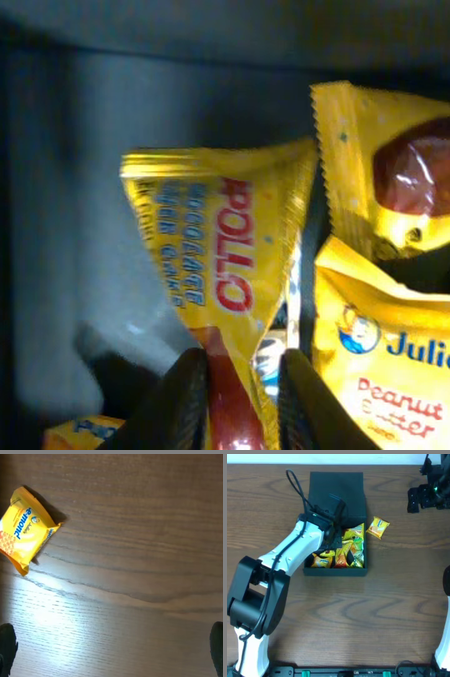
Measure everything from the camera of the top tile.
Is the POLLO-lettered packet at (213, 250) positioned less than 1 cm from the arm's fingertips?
Nope.

